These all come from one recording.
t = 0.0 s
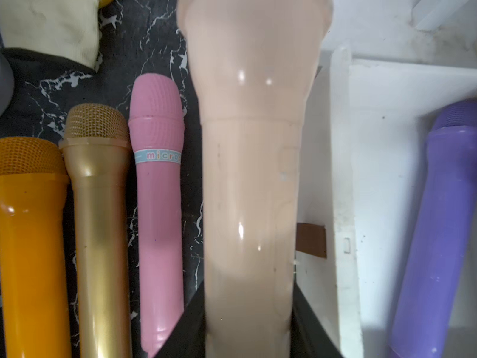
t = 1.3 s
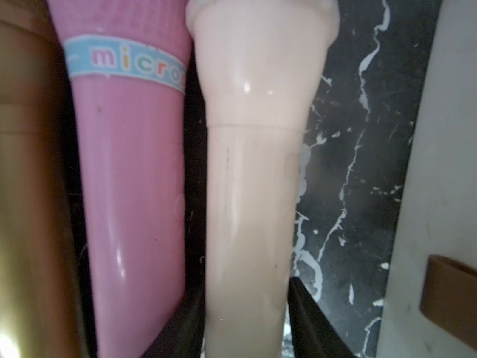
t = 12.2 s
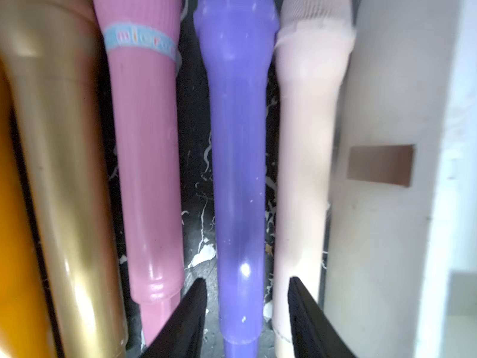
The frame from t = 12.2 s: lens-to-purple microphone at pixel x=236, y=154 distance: 11.5 centimeters
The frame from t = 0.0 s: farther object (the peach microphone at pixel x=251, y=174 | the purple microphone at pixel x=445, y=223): The purple microphone
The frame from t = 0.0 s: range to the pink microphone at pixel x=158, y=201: 16.5 centimeters
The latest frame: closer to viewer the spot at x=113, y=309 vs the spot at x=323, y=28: The spot at x=323, y=28
